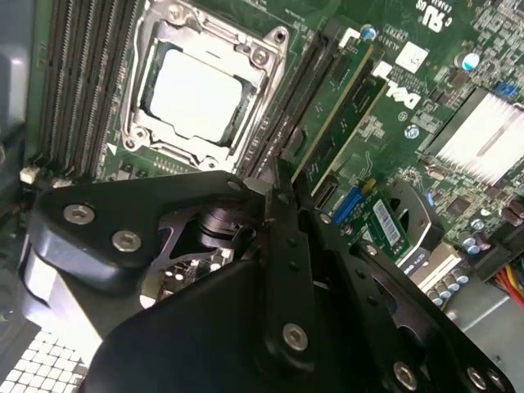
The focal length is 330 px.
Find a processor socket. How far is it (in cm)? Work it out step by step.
Position in the image: (206, 78)
Edge pixels: (182, 161), (218, 18)
Size in pixels = sqrt((218 - 182)**2 + (161 - 18)**2) = 147 px
Actual size ~ 8.3 cm
Distance from the camera = focal length * actual size / size in pixels = 330 * 8.3 / 147 = 18.6 cm
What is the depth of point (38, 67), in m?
0.178
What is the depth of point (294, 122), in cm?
18.8
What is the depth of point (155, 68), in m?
0.172
